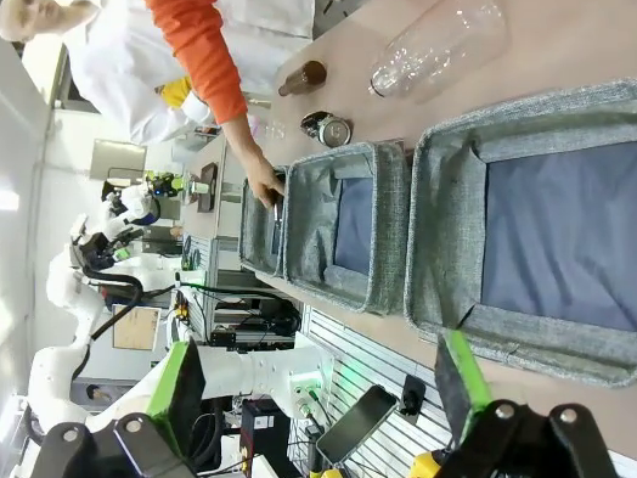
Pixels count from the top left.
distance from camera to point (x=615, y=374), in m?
0.272
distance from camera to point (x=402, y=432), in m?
0.785
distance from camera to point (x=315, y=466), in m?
1.020
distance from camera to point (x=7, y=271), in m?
3.787
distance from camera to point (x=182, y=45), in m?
0.729
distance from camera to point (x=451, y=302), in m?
0.487
